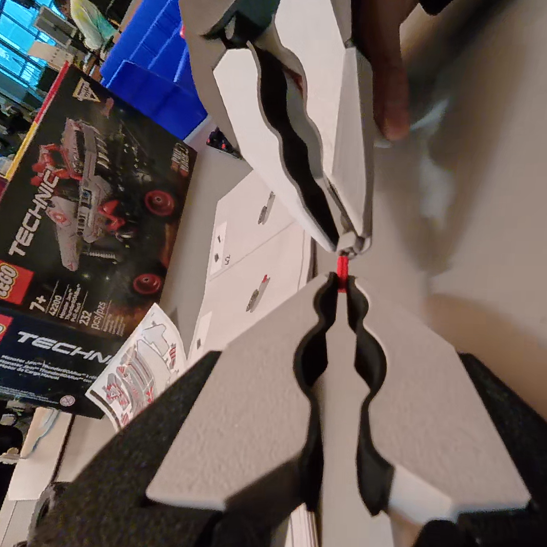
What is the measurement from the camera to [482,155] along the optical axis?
0.584 feet

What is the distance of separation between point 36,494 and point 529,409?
1.756ft

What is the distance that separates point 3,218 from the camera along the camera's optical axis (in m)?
0.362

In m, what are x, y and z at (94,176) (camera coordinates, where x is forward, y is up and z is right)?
(0.426, 0.086, -0.161)

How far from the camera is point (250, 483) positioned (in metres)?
0.064

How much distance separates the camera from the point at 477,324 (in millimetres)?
143

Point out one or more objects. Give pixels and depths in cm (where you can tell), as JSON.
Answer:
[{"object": "sticker sheet", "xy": [140, 369], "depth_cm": 37.0}, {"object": "small red pin", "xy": [342, 273]}]

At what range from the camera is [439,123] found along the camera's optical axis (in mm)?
211

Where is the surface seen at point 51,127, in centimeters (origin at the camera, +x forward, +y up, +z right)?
(42.1, 12.7, -19.3)

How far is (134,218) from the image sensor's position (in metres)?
0.437

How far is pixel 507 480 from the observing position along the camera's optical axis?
0.057 m

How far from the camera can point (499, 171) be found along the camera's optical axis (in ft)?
0.547
